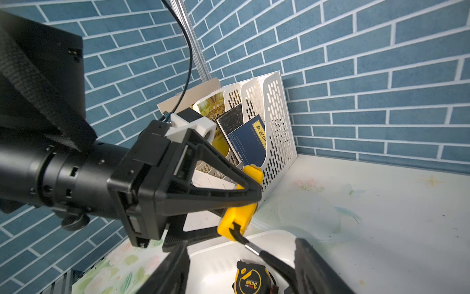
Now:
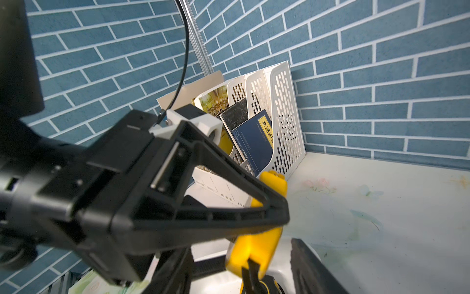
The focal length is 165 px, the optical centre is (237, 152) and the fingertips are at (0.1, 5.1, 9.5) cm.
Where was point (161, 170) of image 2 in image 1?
[178, 164]
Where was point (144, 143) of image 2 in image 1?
[165, 146]
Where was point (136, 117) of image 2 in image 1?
[156, 126]
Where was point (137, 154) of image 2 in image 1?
[162, 153]
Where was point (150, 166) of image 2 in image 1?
[171, 162]
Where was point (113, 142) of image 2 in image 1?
[145, 145]
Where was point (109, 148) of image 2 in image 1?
[143, 149]
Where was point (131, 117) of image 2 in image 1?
[153, 127]
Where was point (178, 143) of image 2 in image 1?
[187, 146]
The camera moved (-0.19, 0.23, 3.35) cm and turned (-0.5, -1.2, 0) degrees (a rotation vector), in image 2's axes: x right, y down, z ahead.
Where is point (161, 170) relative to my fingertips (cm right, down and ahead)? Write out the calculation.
Same point in image 1: (178, 164)
Lens distortion: small
Corrected for the turn = (178, 164) rotated by (0.5, 1.2, 0) degrees = (182, 162)
Shift in x = 182 - 161 = 21 px
Pixels from centre = 182 - 237 = -55 px
Depth = (focal length * move right - pixels from centre * move ahead) / shift = (165 * (-0.19) - (-55) * 3.35) / 21 = (-31.35 - (-184.25)) / 21 = 152.9 / 21 = 7.3 cm
Right of the camera = (x - centre x) * depth / focal length = (161 - 237) * 7.3 / 165 = -3.4 cm
Down from the camera = (y - centre y) * depth / focal length = (170 - 152) * 7.3 / 165 = 0.8 cm
From the fingertips = (right, down, depth) - fingertips = (-3.4, 0.8, 7.3) - (0.1, 5.1, 9.5) = (-3.5, -4.3, -2.2) cm
Between the fingers? no
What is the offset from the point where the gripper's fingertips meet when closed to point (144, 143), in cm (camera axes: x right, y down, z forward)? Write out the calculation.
Same point in image 1: (165, 146)
Lens distortion: small
Corrected for the turn = (165, 146) rotated by (0.5, 1.2, 0) degrees = (169, 145)
Shift in x = 169 - 144 = 25 px
Pixels from centre = 169 - 237 = -68 px
Depth = (focal length * move right - pixels from centre * move ahead) / shift = (165 * (-0.19) - (-68) * 3.35) / 25 = (-31.35 - (-227.8)) / 25 = 196.45 / 25 = 7.9 cm
Right of the camera = (x - centre x) * depth / focal length = (144 - 237) * 7.9 / 165 = -4.5 cm
Down from the camera = (y - centre y) * depth / focal length = (143 - 152) * 7.9 / 165 = -0.4 cm
From the fingertips = (right, down, depth) - fingertips = (-4.5, -0.4, 7.9) - (0.1, 5.1, 9.5) = (-4.6, -5.5, -1.6) cm
Between the fingers? no
